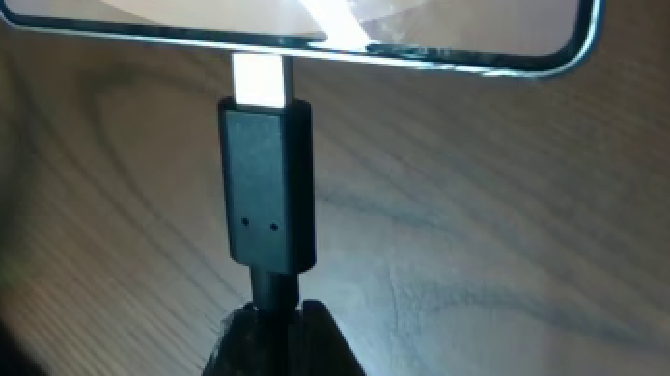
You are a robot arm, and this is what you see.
Prompt: How far from the camera would you say the point at (499, 188) is?
Options: 82 millimeters | 147 millimeters | 265 millimeters | 46 millimeters
Response: 265 millimeters

Prompt: Say the depth of the thin black charger at (267, 193).
Options: 179 millimeters | 44 millimeters | 89 millimeters
Response: 89 millimeters

Prompt: Please tell me the depth of the point at (570, 161) as seen from the camera.
Options: 255 millimeters | 728 millimeters | 431 millimeters
Response: 255 millimeters

Prompt: Which object, the point at (180, 107) or the point at (522, 321), has more distance to the camera?
Options: the point at (180, 107) | the point at (522, 321)
Response: the point at (180, 107)

Prompt: Distance between the point at (180, 107) and the thin black charger at (267, 193) please
Options: 244 millimeters | 358 millimeters
Response: 244 millimeters

